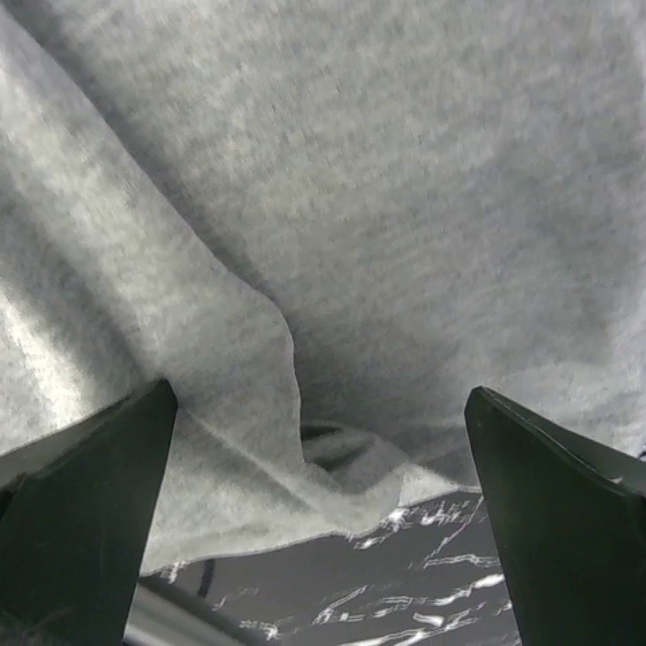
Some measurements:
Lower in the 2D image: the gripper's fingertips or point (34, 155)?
the gripper's fingertips
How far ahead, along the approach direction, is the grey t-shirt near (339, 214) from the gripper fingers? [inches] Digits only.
0.7
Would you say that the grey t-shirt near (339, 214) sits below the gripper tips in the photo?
no
